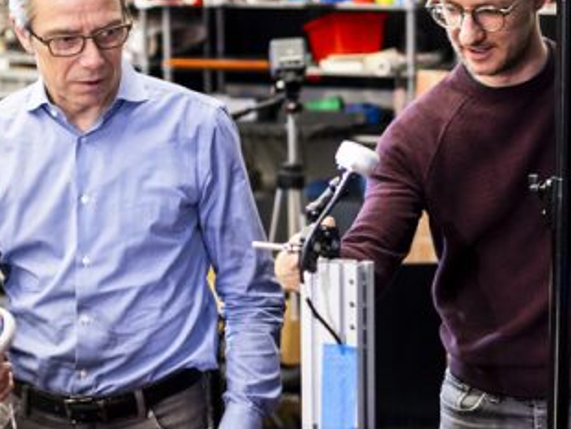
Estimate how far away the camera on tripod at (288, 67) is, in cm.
514.8
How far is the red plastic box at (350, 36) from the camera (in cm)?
657.8
